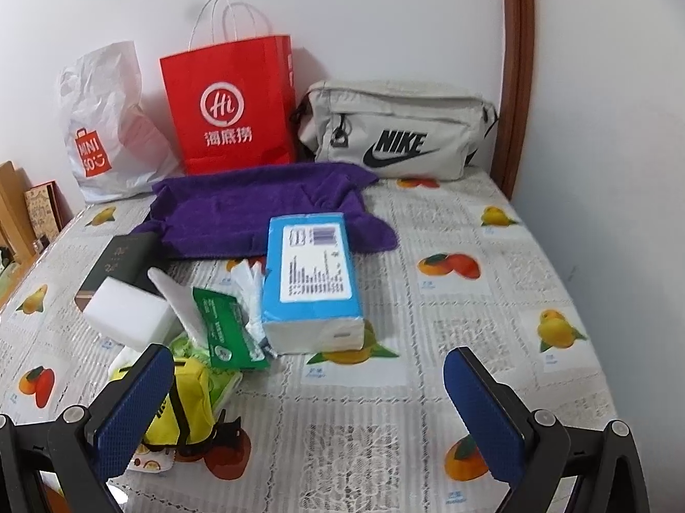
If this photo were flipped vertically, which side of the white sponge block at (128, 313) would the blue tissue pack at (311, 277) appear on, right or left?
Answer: Right.
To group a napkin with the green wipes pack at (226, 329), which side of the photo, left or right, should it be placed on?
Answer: Left.
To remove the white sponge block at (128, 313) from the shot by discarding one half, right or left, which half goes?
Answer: Left.
